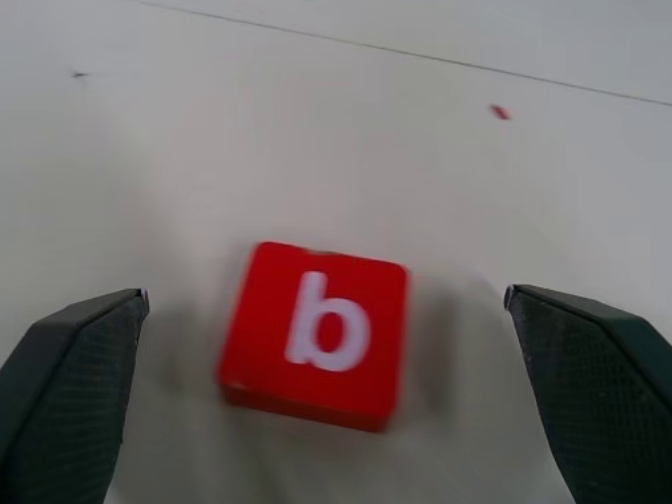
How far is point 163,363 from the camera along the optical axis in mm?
105

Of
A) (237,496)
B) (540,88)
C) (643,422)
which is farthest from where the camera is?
(540,88)

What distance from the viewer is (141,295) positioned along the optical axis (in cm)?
9.9

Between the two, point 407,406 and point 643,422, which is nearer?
point 643,422

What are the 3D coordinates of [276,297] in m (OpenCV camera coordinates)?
(-0.012, 0.009, 0.104)

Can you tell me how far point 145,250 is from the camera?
0.386 ft

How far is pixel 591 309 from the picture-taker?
8.2 centimetres

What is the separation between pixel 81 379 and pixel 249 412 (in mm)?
40

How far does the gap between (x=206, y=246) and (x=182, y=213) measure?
0.012 metres

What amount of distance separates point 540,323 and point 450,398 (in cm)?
2.5

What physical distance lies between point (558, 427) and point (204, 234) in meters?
0.082

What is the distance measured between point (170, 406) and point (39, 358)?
40 millimetres

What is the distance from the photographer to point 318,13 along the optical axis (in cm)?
18.4

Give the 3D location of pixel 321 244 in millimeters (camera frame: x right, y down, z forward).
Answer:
(-3, -2, 121)

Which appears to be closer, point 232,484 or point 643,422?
point 643,422

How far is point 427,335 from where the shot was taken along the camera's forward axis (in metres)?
0.114

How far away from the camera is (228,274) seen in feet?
0.382

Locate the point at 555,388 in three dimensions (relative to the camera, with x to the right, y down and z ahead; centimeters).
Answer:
(3.5, 2.2, 8.5)

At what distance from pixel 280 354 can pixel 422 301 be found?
37 millimetres

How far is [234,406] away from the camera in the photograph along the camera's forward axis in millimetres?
100

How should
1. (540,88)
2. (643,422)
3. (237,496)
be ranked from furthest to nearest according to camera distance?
(540,88) > (237,496) > (643,422)

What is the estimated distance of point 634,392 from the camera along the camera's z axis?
0.219 feet

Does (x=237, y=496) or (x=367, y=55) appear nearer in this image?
(x=237, y=496)
